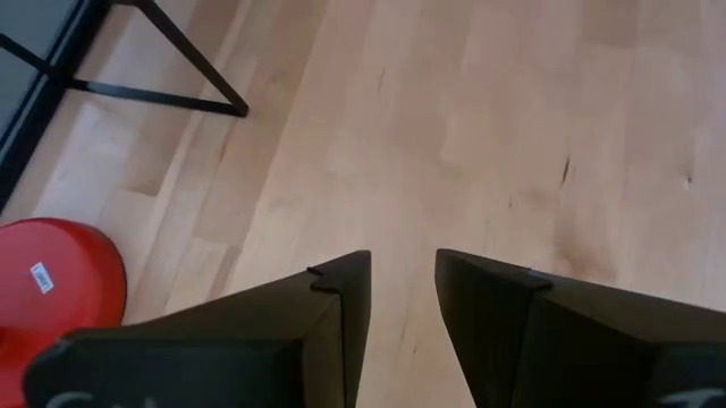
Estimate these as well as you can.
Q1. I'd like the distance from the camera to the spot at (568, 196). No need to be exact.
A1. Looking through the camera, the spot at (568, 196) is about 298mm away.

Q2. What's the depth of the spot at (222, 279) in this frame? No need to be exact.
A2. From the lens, the spot at (222, 279) is about 296mm away.

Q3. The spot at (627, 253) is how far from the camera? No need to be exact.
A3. The camera's distance to the spot at (627, 253) comes out to 280mm.

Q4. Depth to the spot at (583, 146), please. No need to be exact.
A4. As far as I can tell, the spot at (583, 146) is 314mm from the camera.

